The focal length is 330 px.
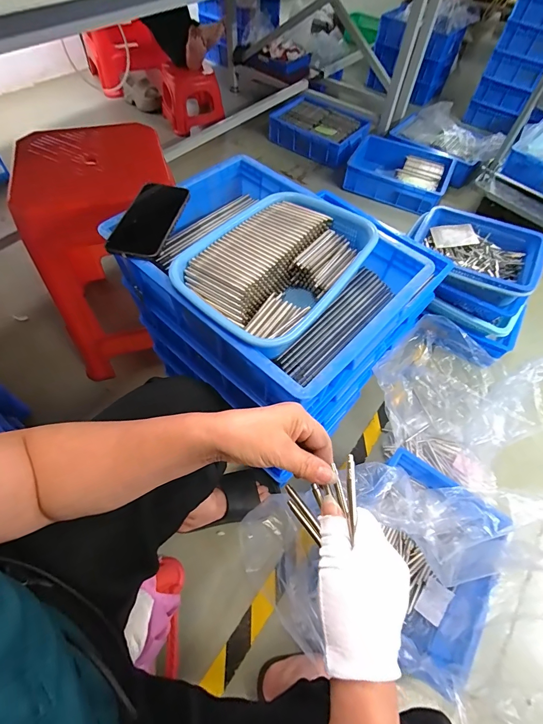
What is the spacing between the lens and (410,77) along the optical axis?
150.3 cm

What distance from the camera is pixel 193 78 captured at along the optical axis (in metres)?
1.46

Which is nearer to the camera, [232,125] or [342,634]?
[342,634]

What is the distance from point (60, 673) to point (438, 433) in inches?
33.58

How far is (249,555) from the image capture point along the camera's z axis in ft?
2.32

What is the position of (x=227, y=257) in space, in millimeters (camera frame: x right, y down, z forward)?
(-63, -148, 474)

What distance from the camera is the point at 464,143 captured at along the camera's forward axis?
4.841ft

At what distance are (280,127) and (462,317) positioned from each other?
1265 millimetres

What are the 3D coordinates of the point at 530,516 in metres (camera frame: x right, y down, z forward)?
(0.389, 0.232, 0.501)

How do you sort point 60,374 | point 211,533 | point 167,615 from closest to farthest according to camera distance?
point 167,615, point 211,533, point 60,374

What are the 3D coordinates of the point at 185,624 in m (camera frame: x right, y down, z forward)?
(-0.170, 0.518, 0.659)

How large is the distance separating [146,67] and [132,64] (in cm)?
7.4

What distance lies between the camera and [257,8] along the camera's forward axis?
1.74 metres

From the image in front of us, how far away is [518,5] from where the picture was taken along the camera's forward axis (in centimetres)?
146.7

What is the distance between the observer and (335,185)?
148.4 centimetres

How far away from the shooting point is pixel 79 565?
1.156 feet

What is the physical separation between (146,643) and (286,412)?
0.41m

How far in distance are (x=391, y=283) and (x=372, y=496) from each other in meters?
0.41

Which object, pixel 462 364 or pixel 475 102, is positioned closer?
pixel 462 364

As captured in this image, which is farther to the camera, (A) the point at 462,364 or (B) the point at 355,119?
(B) the point at 355,119

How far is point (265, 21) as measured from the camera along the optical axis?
6.129 ft

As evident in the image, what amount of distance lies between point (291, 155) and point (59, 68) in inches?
47.95

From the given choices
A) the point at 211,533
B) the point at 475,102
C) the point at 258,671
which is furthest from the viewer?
the point at 475,102
